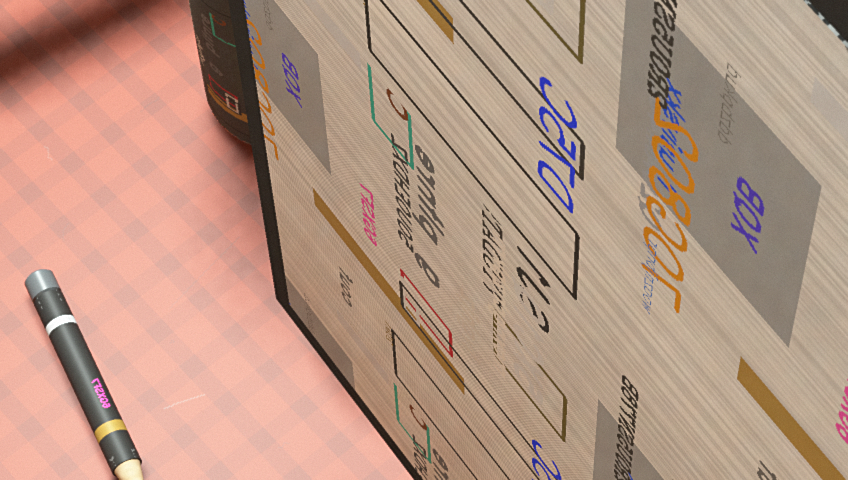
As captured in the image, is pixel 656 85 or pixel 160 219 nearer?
pixel 656 85

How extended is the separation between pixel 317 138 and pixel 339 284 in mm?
65

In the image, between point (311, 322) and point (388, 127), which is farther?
point (311, 322)

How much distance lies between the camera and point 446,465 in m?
0.659

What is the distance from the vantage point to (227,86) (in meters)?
0.817

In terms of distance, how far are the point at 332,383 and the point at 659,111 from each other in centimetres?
40.2

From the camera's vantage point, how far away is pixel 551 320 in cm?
51.9

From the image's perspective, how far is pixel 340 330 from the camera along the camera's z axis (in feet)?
2.230

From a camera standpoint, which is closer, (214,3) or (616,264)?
(616,264)

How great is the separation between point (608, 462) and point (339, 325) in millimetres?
154

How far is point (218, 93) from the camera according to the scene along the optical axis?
2.714 ft

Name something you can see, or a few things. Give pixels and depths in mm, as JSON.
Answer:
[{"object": "pen", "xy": [84, 375], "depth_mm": 798}]

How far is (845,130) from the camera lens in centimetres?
35.9

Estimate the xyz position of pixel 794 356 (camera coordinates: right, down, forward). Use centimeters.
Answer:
(5.8, 1.8, 41.9)

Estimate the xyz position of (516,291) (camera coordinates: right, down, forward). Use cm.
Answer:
(1.8, 1.0, 52.9)

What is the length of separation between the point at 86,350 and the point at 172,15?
0.422 ft

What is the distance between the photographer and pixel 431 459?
2.195 feet

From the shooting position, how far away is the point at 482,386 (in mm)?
590
